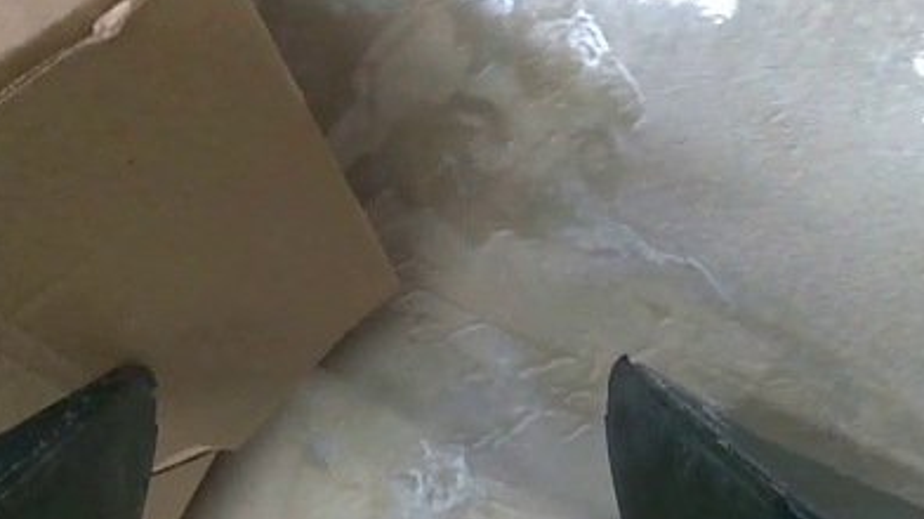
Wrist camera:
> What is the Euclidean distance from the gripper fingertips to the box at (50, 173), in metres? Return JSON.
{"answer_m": 0.061}
